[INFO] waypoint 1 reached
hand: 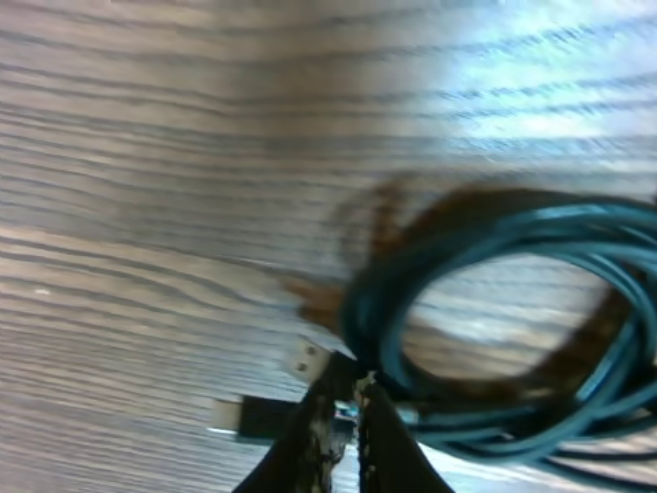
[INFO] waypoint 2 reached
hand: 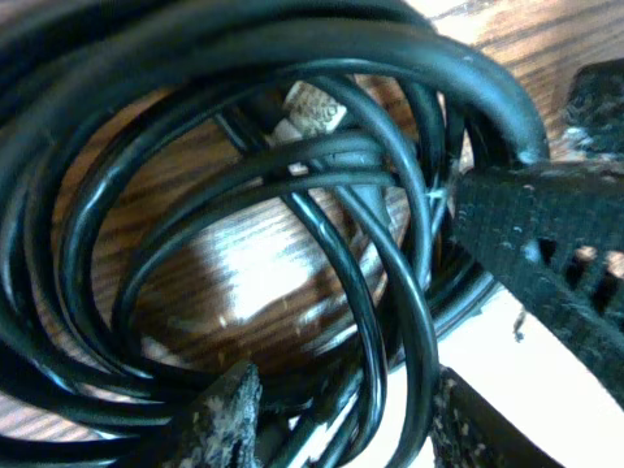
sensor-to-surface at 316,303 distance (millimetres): 109
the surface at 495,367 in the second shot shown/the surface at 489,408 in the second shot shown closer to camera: surface at 489,408 in the second shot shown
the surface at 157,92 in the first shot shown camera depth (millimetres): 136
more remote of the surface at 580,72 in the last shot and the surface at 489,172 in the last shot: surface at 580,72 in the last shot
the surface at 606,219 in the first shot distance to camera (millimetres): 107
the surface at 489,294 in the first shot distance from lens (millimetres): 143
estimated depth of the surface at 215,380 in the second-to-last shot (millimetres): 166
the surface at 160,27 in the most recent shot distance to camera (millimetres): 67
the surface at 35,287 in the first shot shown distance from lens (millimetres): 162
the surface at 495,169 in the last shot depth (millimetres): 77
